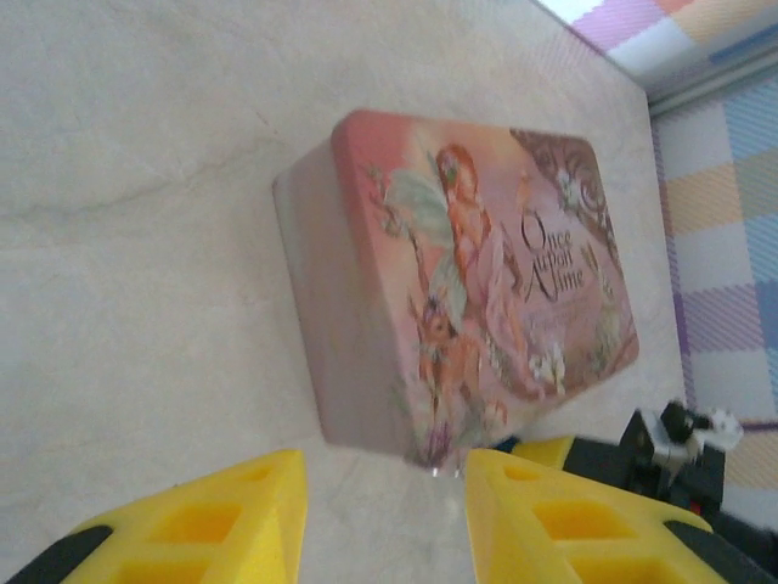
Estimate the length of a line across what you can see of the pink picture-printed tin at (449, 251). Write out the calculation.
Actual size: about 17.6 cm
Endpoints: (419, 118), (493, 443)
Size in the image = sqrt((493 - 419)^2 + (443 - 118)^2) = 333 px
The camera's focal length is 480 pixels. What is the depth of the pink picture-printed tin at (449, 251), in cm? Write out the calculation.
Depth = focal length * actual size / size in the image = 480 * 17.6 / 333 = 25.4 cm
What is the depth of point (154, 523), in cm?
6.6
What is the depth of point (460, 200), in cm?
26.3
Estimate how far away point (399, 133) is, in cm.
24.2
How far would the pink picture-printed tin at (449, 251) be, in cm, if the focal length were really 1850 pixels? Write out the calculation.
Depth = focal length * actual size / size in the image = 1850 * 17.6 / 333 = 97.8 cm
